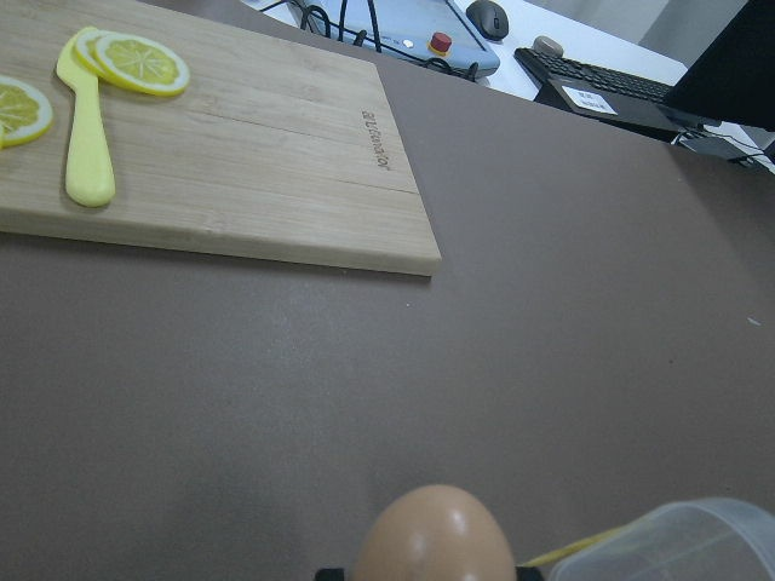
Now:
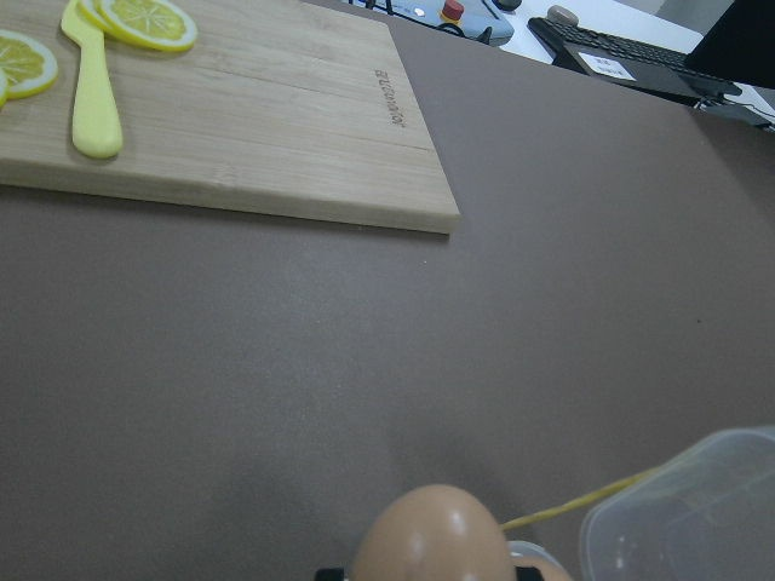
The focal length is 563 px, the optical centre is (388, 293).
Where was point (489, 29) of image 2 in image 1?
[476, 65]
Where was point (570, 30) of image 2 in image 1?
[555, 61]
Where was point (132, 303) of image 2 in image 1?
[121, 350]
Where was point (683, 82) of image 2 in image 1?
[664, 115]
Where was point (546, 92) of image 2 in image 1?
[529, 130]
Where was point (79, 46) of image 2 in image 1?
[73, 91]
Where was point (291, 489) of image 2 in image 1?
[271, 537]
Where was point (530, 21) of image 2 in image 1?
[517, 51]
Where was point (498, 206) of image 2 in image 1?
[479, 247]
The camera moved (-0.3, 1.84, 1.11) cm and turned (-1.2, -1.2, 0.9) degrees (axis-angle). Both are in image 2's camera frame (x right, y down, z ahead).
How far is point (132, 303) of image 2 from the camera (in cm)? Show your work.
Same point in image 1: (121, 350)
Lens distortion: small
Corrected for the turn = (121, 350) rotated by (1.2, 1.2, -0.9) degrees = (137, 342)
Disparity in y = 342 − 303 = 39 px
Pixels from centre = 342 − 293 = 49 px
Depth = (focal length × move down − pixels from centre × move ahead) ÷ disparity = (563 × 1.84 − 49 × 1.11) ÷ 39 = (1035.92 − 54.39) ÷ 39 = 981.53 ÷ 39 = 25.2 cm
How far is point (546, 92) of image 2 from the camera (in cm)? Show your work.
Same point in image 1: (529, 130)
Lens distortion: small
Corrected for the turn = (529, 130) rotated by (1.2, 1.2, -0.9) degrees = (540, 114)
Disparity in y = 114 − 92 = 22 px
Pixels from centre = 114 − 293 = -179 px
Depth = (focal length × move down − pixels from centre × move ahead) ÷ disparity = (563 × 1.84 − (-179) × 1.11) ÷ 22 = (1035.92 − (-198.69)) ÷ 22 = 1234.61 ÷ 22 = 56.1 cm
